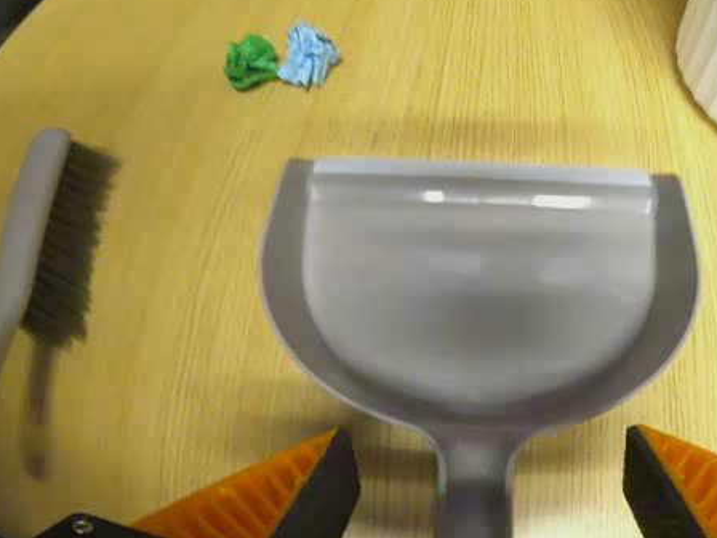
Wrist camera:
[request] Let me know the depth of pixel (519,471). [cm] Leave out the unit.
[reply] 19.7
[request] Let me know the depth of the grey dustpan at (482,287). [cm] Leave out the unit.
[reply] 22.9
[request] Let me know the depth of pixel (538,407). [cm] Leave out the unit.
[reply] 19.5
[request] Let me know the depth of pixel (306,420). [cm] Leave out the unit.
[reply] 22.3
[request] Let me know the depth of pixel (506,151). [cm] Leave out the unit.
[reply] 26.7
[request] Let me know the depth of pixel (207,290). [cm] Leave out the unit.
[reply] 26.1
